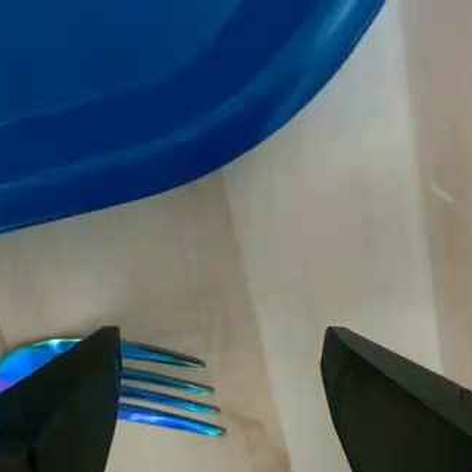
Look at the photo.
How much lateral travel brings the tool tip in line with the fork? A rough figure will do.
left: 50 millimetres
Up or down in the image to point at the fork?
down
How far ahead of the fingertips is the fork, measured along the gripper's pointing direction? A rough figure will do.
~17 millimetres
